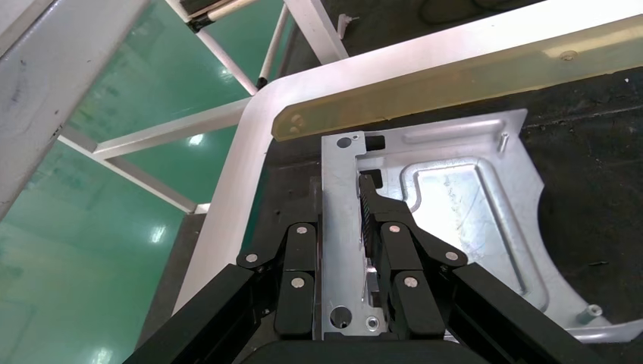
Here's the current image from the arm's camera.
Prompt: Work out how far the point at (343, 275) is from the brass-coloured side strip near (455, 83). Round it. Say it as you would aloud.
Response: Seventeen centimetres

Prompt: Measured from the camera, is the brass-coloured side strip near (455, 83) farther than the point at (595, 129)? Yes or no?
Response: Yes

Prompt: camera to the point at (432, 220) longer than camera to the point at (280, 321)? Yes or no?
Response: Yes

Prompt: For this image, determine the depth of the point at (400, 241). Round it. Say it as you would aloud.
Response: Eleven centimetres

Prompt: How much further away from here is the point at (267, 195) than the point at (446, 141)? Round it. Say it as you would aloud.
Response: Seven centimetres

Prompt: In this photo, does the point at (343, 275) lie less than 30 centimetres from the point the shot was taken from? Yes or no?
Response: Yes

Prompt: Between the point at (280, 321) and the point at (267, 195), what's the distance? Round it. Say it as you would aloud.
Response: Nineteen centimetres

